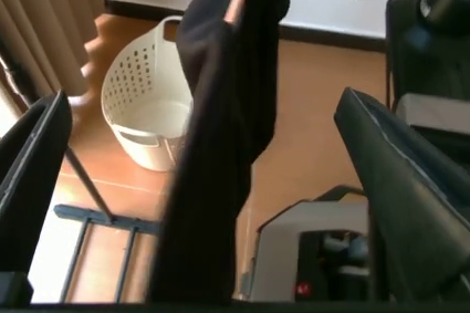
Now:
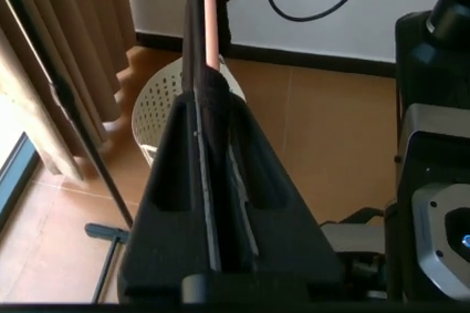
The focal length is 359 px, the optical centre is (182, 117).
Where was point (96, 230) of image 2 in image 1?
[66, 211]
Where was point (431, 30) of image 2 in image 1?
[426, 12]
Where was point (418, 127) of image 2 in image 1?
[411, 120]
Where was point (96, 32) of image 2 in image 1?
[60, 0]
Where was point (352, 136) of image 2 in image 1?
[326, 111]
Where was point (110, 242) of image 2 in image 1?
[80, 223]
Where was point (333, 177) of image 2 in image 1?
[306, 153]
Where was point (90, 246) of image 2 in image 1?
[60, 226]
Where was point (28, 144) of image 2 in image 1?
out of view
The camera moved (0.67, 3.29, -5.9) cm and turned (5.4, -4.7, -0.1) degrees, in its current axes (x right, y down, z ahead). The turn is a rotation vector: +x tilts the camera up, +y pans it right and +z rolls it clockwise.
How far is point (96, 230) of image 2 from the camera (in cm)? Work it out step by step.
Match in image 1: (66, 211)
Lens distortion: small
Corrected for the turn = (66, 211) rotated by (-5.4, 4.7, 0.1) degrees = (95, 245)
Parallax in y = 245 - 230 = 15 px
Pixels from centre = 245 - 117 = 128 px
Depth = (focal length * move down - pixels from centre * move ahead) / parallax = (359 * 3.29 - 128 * (-5.9)) / 15 = (1181.11 - (-755.2)) / 15 = 1936.31 / 15 = 129.1 cm
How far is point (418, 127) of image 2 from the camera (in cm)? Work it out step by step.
Match in image 1: (411, 120)
Lens distortion: small
Corrected for the turn = (411, 120) rotated by (-5.4, 4.7, 0.1) degrees = (456, 156)
Parallax in x = 456 - 418 = 38 px
Pixels from centre = 456 - 182 = 274 px
Depth = (focal length * move right - pixels from centre * move ahead) / parallax = (359 * 0.67 - 274 * (-5.9)) / 38 = (240.53 - (-1616.6)) / 38 = 1857.13 / 38 = 48.9 cm
